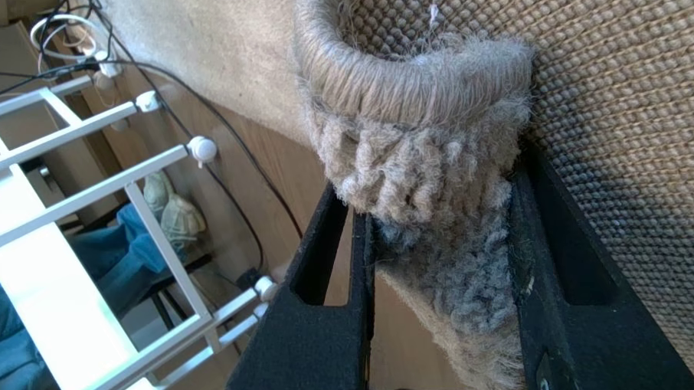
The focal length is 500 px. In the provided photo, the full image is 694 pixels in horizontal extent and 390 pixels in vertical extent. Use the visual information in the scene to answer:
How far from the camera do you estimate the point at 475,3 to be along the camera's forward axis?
0.397 feet

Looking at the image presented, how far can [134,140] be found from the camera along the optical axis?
1583mm

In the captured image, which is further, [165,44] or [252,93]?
[165,44]

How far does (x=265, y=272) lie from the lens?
1184 mm

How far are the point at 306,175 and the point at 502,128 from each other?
1.877 feet

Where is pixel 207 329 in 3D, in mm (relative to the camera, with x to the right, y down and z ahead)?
(-300, 291, 1126)

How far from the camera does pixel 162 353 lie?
3.690ft

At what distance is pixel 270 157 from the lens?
759 mm

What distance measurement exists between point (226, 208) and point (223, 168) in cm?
16.9

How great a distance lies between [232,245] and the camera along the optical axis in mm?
1282

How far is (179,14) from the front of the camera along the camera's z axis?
0.72 meters

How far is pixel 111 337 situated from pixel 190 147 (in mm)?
459

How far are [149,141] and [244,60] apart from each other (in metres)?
0.93

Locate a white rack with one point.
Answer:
(56, 216)

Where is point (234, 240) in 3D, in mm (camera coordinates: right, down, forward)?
(-266, 109, 1235)

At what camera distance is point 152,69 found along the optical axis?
1051 mm

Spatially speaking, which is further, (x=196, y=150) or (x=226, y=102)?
(x=196, y=150)
